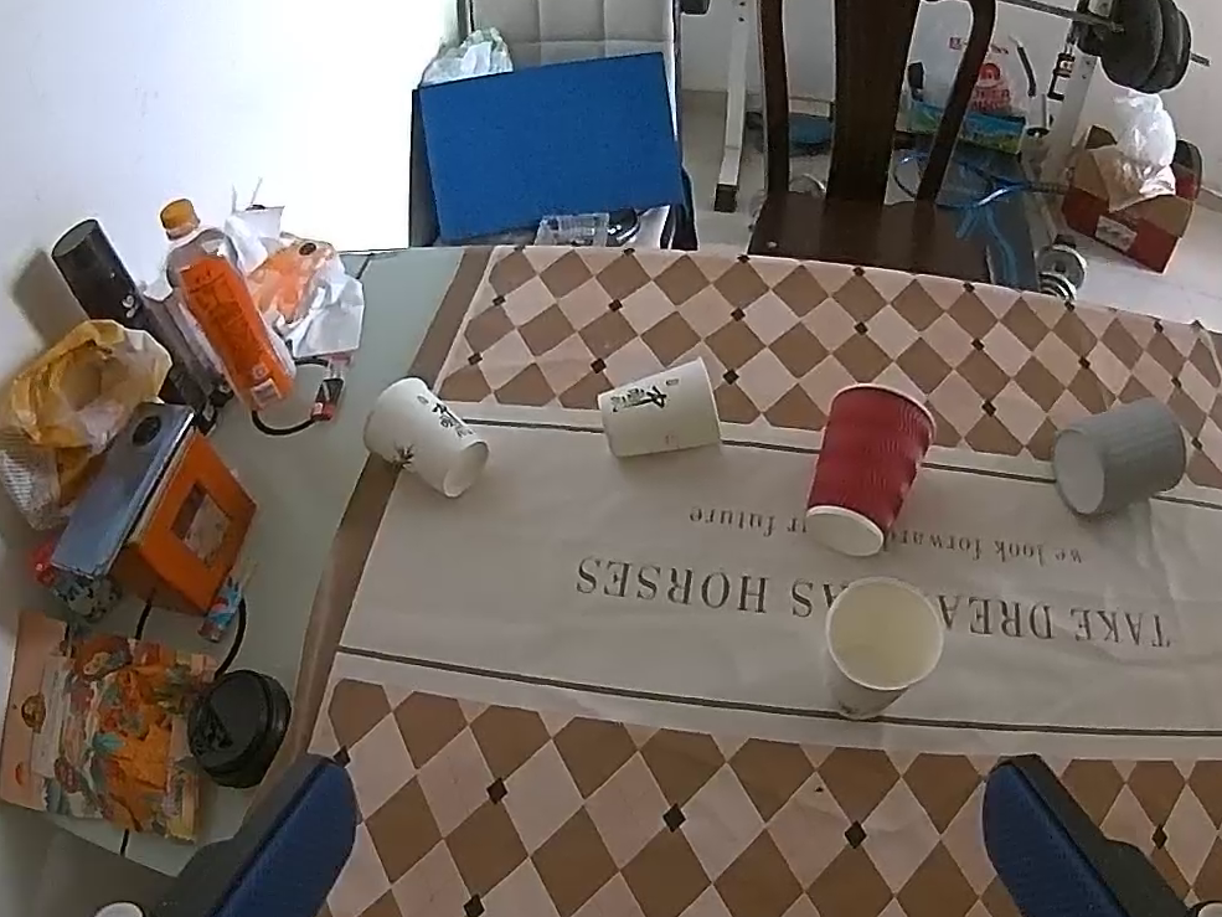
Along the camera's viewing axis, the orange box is 20.4 inches out.
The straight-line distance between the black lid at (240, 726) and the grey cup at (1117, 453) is 27.7 inches.
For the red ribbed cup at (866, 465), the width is 3.0 inches.
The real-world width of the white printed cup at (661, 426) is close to 2.4 inches.
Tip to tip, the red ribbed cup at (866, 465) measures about 5.1 inches.
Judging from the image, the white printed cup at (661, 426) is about 3.5 inches long.
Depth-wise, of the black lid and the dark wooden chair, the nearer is the black lid.
